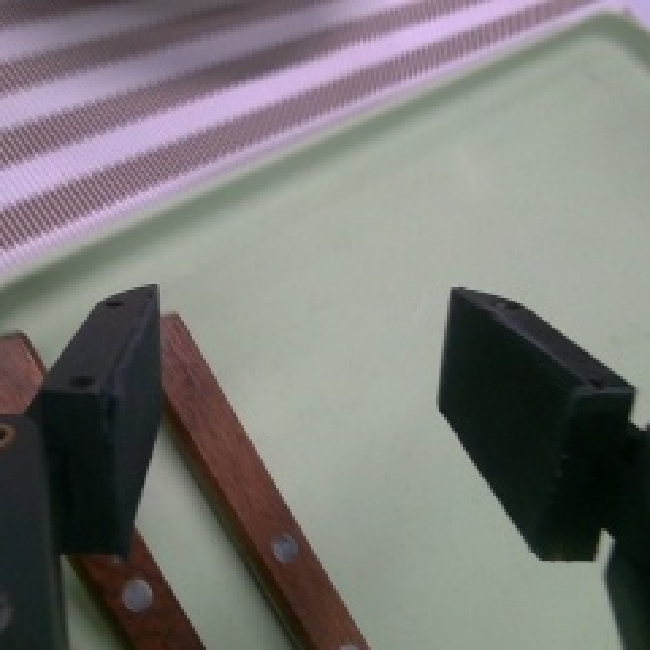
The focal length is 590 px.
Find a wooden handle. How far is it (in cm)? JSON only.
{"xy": [212, 440], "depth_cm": 13.6}
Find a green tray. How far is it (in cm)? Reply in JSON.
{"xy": [561, 182], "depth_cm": 24.3}
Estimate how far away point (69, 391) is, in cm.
7.1
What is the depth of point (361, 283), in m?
0.184
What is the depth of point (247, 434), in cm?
14.0
